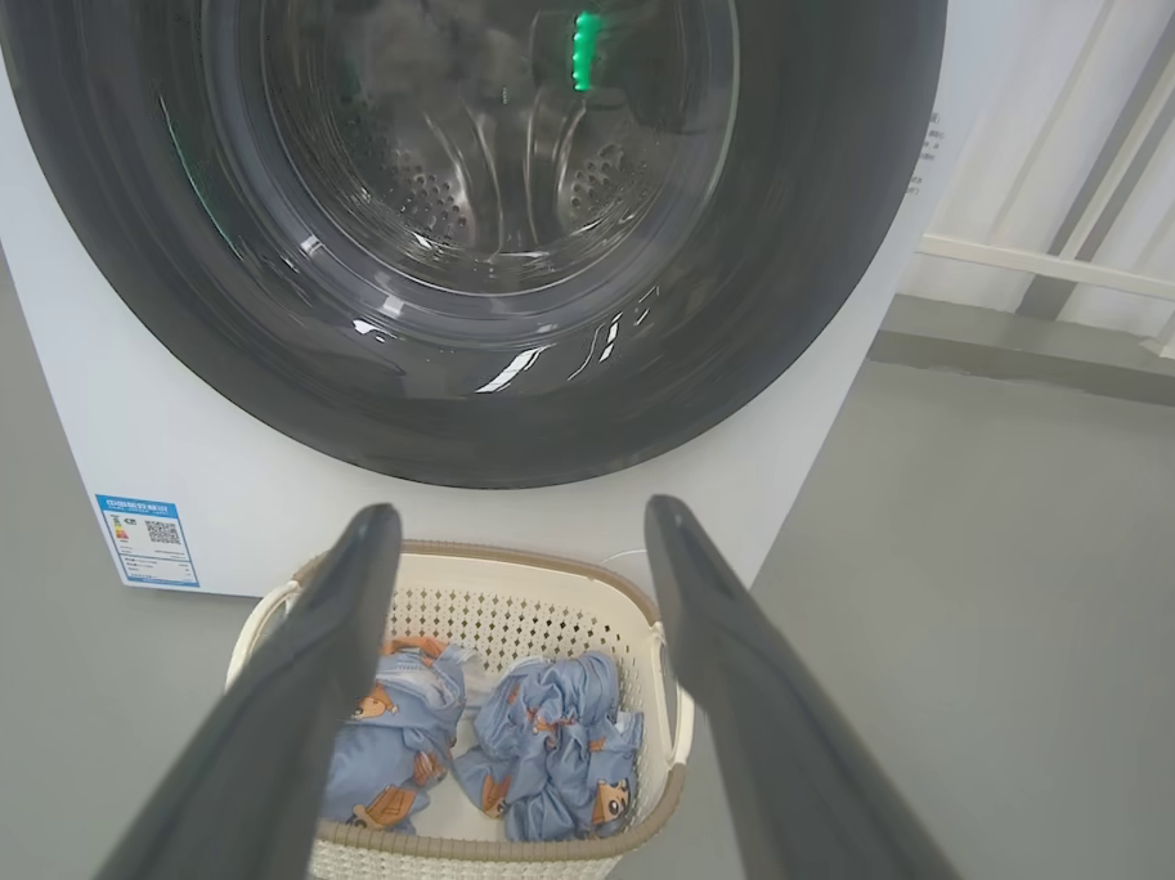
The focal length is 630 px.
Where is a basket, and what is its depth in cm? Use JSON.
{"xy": [515, 602], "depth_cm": 55.6}
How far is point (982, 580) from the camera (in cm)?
80.4
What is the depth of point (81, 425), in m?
0.480
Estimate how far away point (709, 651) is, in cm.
8.0
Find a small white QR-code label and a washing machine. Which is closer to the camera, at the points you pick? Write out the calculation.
Small white QR-code label: pixel (143, 522), depth ≈ 54.1 cm
Washing machine: pixel (463, 216), depth ≈ 44.3 cm
Compare the depths: 44.3 < 54.1
Closer to the camera: washing machine
